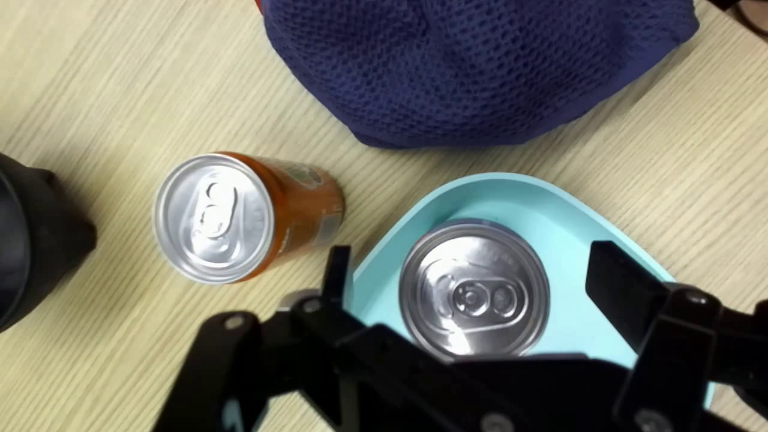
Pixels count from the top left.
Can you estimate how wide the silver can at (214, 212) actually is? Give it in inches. Roughly 2.1 inches.
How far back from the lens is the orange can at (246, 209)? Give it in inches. The camera is 7.0 inches from the orange can at (246, 209).
